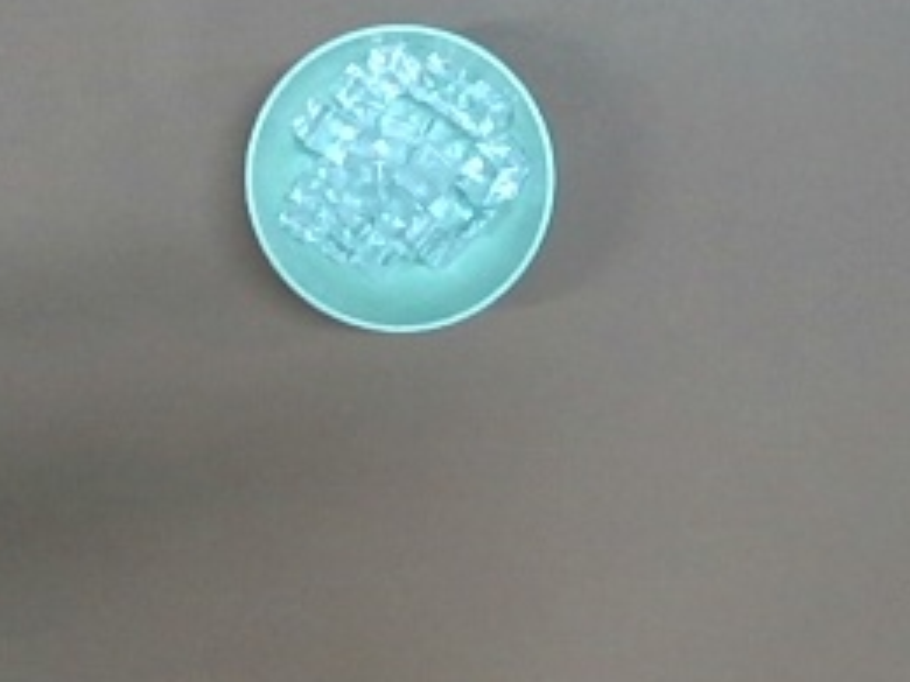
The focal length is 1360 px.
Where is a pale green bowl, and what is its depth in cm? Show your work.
Location: (407, 295)
Endpoints: (246, 178), (554, 178)
Apparent size = 554 - 246 = 308 px
Actual size ~ 13.6 cm
Distance = focal length * actual size / apparent size = 1360 * 13.6 / 308 = 60.1 cm
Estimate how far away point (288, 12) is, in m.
0.629
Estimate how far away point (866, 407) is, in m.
0.658
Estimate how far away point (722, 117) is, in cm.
63.3
